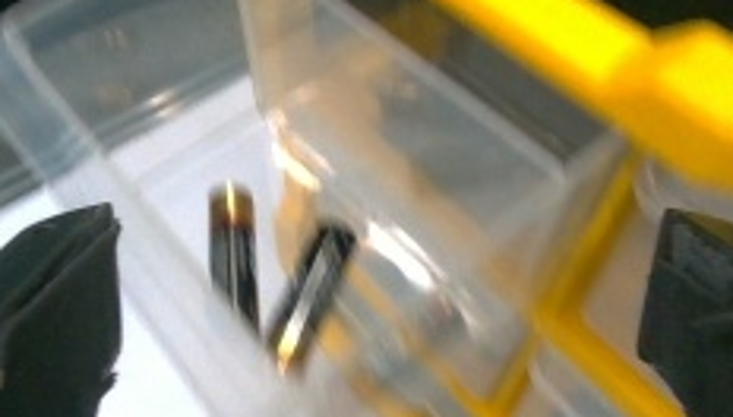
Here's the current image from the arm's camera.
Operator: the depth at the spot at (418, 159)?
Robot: 7.0 in
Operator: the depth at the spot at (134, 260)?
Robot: 4.9 in
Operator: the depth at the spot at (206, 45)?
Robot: 8.3 in
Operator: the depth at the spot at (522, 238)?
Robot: 5.3 in
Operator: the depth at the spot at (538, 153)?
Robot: 5.6 in
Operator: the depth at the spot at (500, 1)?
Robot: 5.8 in
